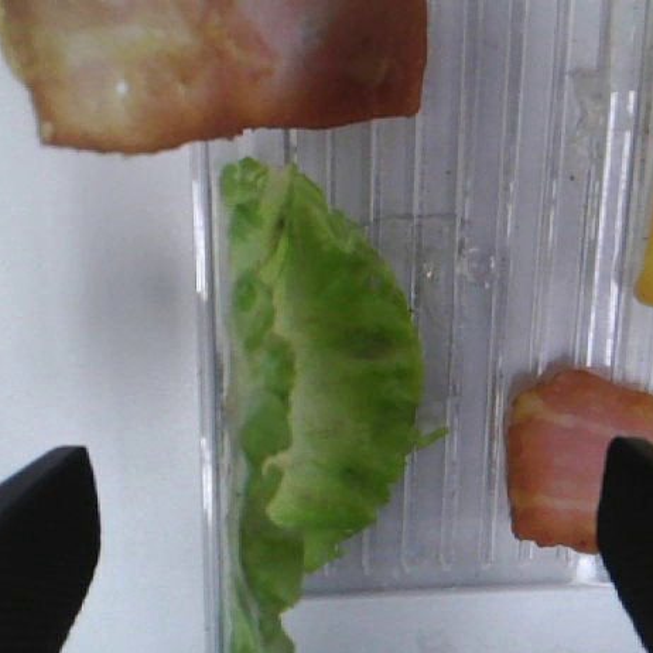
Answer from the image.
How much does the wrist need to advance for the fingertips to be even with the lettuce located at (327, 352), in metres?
The lettuce located at (327, 352): 0.056 metres.
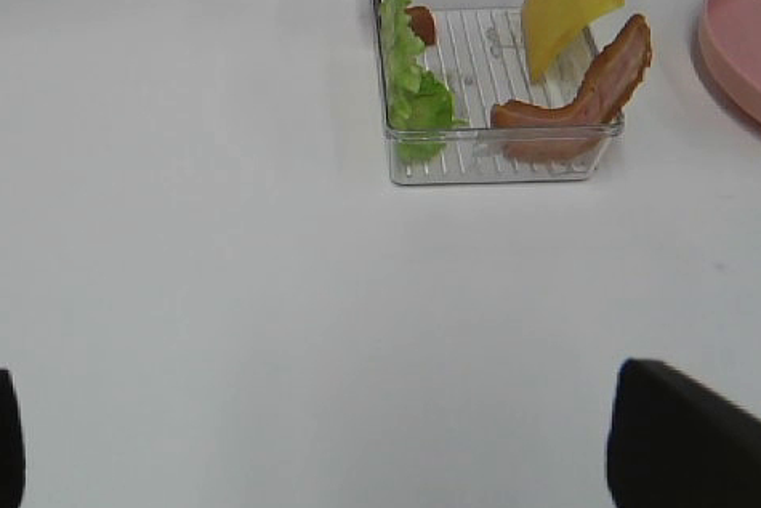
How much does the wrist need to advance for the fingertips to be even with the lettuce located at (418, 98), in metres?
The lettuce located at (418, 98): 0.368 metres.
